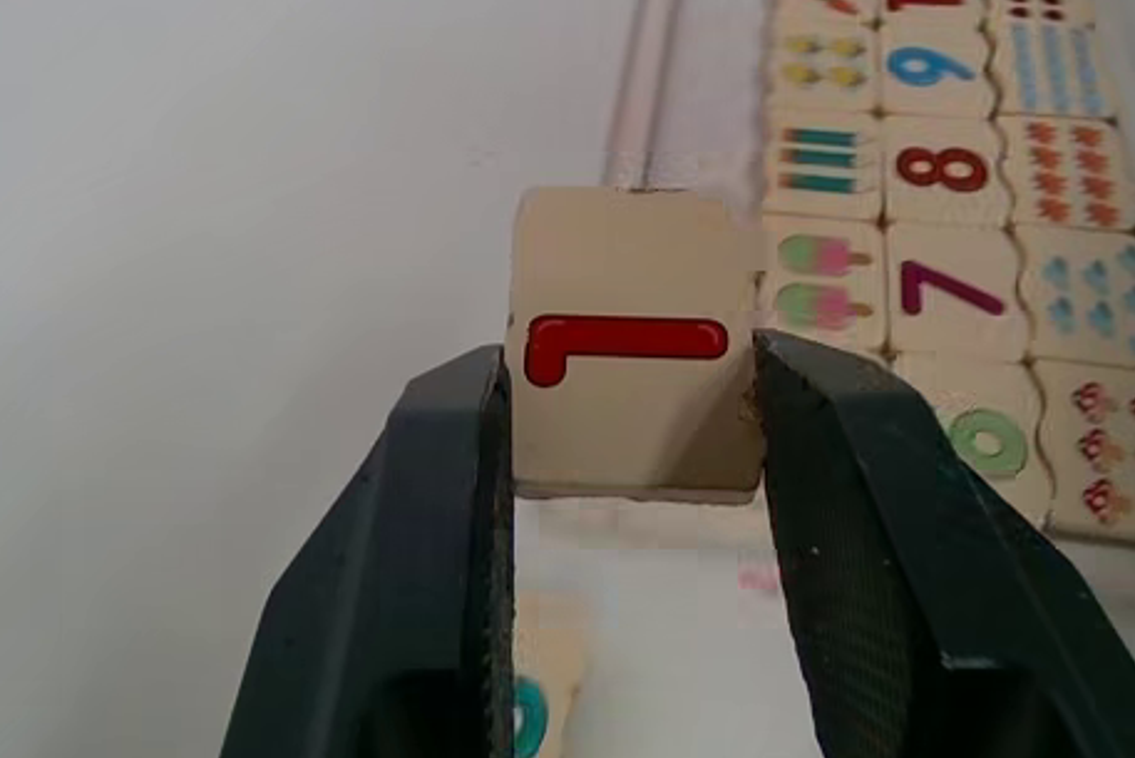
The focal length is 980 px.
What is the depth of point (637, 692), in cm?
16.9
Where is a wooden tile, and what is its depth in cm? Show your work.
Position in the image: (949, 272)
Opposite edges: (890, 290), (1014, 290)
Apparent span = 1014 - 890 = 124 px
Physical span ≈ 2.6 cm
Depth = focal length · physical span / apparent span = 980 · 2.6 / 124 = 20.5 cm
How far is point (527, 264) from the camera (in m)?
0.103
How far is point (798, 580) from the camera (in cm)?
8.7
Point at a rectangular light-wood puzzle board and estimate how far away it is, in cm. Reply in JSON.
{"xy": [922, 120], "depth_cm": 24.1}
